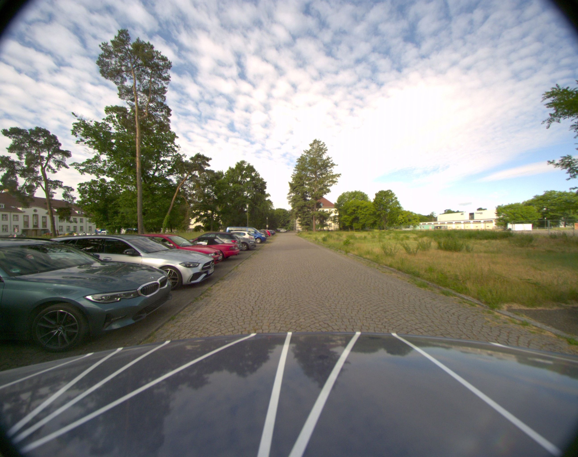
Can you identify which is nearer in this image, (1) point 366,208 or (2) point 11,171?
(2) point 11,171

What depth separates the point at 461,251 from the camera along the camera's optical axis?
11.0 meters

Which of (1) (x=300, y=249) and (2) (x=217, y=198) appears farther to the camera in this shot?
(2) (x=217, y=198)

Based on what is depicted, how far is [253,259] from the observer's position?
475 inches

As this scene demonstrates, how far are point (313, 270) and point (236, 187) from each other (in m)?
64.8

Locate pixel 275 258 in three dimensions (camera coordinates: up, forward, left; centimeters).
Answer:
(-159, 1193, 86)

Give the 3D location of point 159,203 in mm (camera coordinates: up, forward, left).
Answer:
(5662, 42386, 27350)

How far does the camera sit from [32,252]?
3.53 metres

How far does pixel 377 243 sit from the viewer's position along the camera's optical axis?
19756 mm

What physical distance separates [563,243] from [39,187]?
7103 cm

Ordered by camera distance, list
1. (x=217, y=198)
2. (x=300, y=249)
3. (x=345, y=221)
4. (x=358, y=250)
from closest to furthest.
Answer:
(x=358, y=250)
(x=300, y=249)
(x=217, y=198)
(x=345, y=221)

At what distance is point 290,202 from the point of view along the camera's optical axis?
70072mm

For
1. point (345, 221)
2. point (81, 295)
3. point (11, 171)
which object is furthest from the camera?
point (345, 221)

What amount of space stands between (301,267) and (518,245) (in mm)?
13568

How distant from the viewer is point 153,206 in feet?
141

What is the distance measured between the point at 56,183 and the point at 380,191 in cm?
7193

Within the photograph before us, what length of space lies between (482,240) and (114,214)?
265 feet

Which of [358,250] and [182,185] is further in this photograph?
[182,185]

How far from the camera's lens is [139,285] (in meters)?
3.50

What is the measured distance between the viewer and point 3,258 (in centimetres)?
306

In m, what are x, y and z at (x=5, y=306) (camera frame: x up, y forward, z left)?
(-0.94, 2.52, 3.55)

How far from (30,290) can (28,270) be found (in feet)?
6.33

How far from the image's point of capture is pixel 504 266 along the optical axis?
7.56 meters
